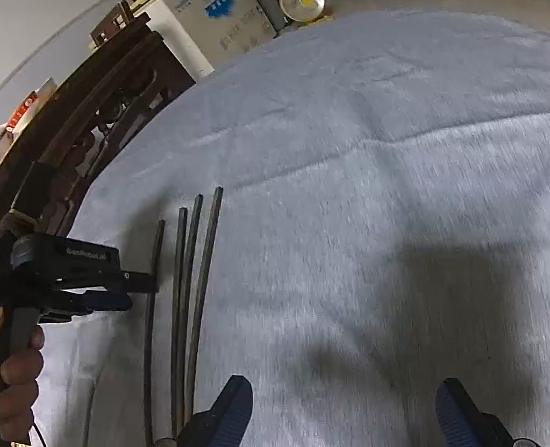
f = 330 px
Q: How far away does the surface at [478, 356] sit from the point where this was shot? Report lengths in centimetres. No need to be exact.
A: The camera is 14 centimetres from the surface at [478, 356].
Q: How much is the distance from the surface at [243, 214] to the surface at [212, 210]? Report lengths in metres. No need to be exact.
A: ~0.04 metres
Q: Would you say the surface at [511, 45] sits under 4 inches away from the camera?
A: No.
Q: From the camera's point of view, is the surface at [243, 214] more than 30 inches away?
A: No.
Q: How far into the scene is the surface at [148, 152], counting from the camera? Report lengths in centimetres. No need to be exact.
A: It's about 52 centimetres away.
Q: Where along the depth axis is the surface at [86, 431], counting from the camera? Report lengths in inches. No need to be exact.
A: Its depth is about 10 inches.
